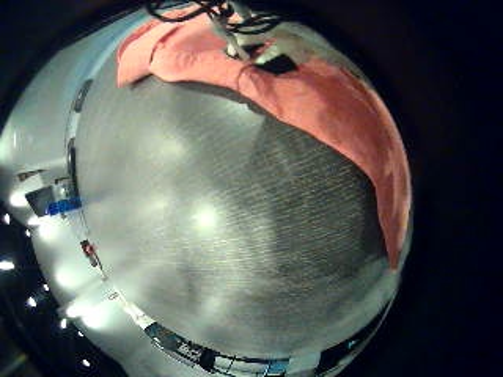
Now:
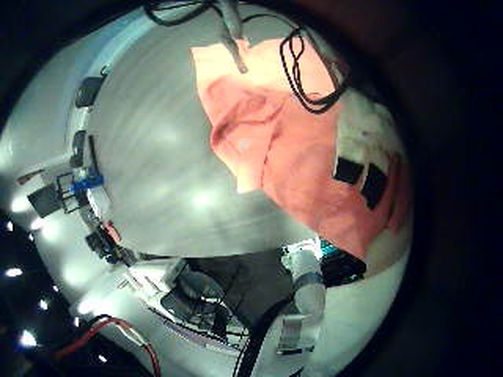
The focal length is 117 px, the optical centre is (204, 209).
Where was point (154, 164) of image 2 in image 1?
[101, 213]
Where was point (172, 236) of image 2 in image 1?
[139, 302]
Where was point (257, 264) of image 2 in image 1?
hidden
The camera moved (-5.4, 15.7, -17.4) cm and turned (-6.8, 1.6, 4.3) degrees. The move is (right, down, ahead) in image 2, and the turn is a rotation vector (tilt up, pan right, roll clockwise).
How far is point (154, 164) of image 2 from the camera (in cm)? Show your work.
Match in image 1: (101, 213)
Lens distortion: too large to triangulate
Depth: about 36.9 cm
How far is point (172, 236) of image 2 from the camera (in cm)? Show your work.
Match in image 1: (139, 302)
Lens distortion: too large to triangulate
Depth: about 47.2 cm
